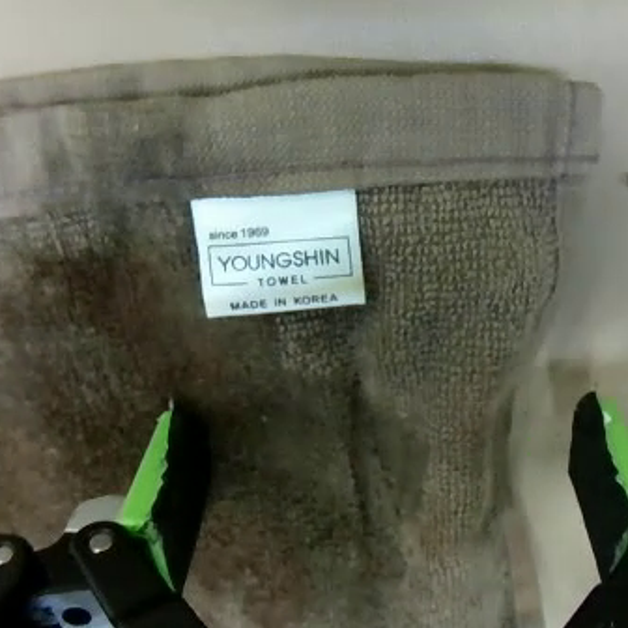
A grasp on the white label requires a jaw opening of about 3 centimeters.
